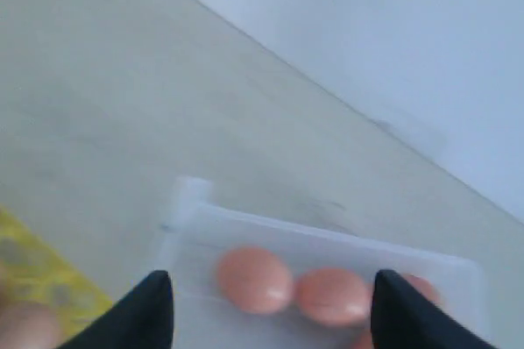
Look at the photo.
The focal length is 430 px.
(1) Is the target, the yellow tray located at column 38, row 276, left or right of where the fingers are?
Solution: Left
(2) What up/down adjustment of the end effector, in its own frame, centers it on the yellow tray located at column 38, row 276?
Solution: Down: 3.4 inches
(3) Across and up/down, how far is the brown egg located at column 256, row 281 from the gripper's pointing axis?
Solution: Left: 0.6 inches, then down: 4.0 inches
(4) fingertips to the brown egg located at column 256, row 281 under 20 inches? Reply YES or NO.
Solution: YES
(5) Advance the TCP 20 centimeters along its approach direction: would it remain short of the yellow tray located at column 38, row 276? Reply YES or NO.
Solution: NO
